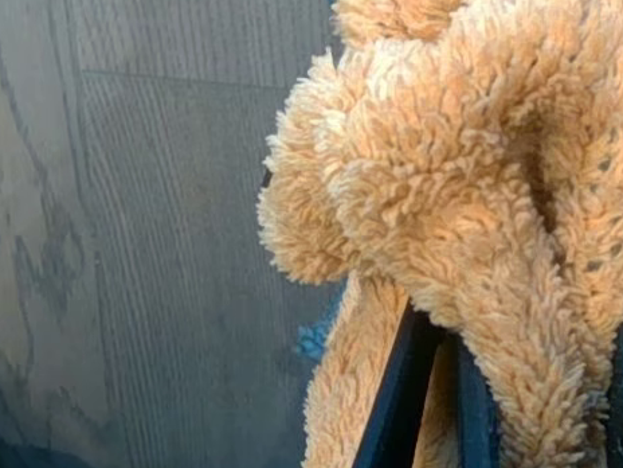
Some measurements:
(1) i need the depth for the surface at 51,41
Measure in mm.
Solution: around 460 mm
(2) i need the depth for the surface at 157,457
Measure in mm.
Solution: around 547 mm
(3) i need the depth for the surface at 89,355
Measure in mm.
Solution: around 528 mm
